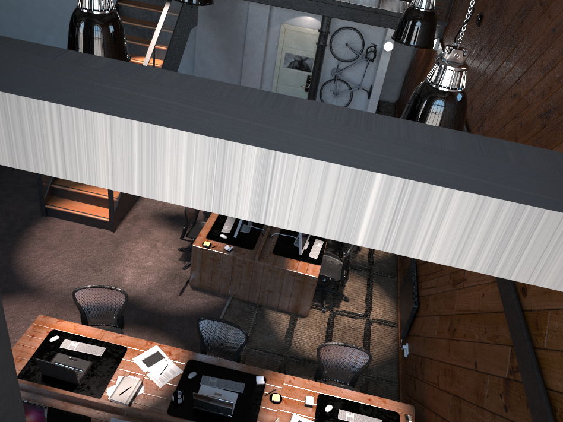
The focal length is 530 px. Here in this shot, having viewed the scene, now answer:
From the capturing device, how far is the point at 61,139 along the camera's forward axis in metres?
0.37

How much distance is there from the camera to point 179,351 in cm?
557

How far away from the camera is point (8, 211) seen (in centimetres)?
826

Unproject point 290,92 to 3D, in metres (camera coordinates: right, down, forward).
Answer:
(0.20, -2.74, 12.19)

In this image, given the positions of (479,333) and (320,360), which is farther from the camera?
(320,360)

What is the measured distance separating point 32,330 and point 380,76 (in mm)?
8195

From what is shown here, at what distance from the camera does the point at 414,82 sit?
39.8 ft

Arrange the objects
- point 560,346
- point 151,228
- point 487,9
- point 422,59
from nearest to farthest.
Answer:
1. point 560,346
2. point 487,9
3. point 151,228
4. point 422,59

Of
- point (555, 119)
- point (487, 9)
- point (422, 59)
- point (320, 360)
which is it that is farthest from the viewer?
point (422, 59)

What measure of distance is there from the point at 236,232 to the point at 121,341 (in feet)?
7.26

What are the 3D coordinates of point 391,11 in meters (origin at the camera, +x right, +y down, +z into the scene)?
(1.96, -3.57, 9.46)

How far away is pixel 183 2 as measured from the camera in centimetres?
555

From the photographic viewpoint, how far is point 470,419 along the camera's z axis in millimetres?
4133

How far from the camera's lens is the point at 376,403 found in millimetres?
5394

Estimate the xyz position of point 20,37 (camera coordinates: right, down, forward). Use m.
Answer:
(-6.45, -4.30, 13.03)

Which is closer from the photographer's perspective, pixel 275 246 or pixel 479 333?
pixel 479 333

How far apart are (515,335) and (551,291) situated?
1.42 ft

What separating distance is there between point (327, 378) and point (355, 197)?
5.89 m

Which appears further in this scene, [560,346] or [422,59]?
[422,59]

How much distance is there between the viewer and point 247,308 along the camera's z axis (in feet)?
23.9

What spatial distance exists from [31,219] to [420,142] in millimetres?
8765

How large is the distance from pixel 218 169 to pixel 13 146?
0.15 metres

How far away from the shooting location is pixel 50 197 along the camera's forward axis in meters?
8.35
